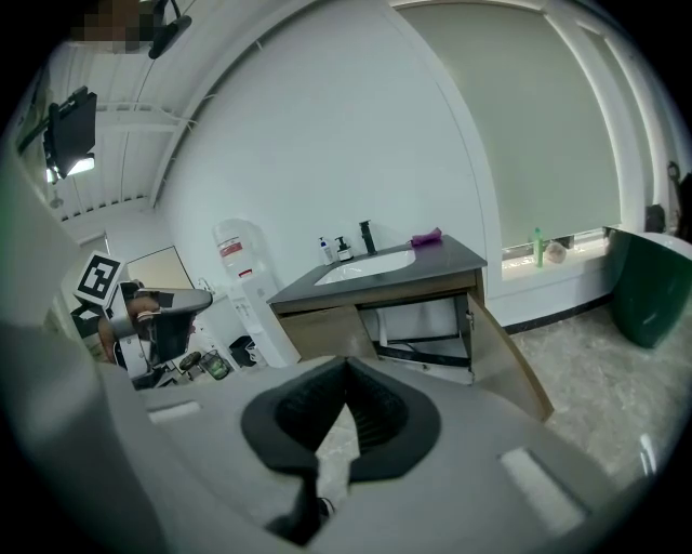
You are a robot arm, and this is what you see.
Please report the distance between the lens and point <257, 194>.

101.7 centimetres.

How far off is the white sink at <368, 263> from whoever took this picture?

Roughly 82.8 centimetres.

i need the depth for the sink cabinet at <375, 295>

Its depth is about 48.3 centimetres.

Depth to point <212, 180>, please.

111.0 centimetres.

Tell me how far it is between the white sink at <368, 263> and point <490, 240>.

67.3 centimetres

